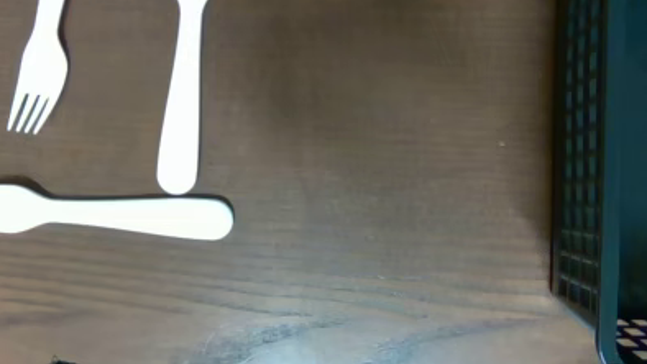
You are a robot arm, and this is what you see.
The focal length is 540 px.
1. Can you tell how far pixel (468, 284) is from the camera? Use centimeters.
29.7
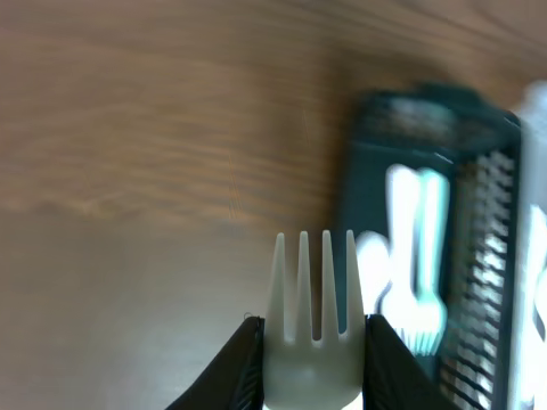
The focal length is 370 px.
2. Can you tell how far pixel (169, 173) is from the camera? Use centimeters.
31.5
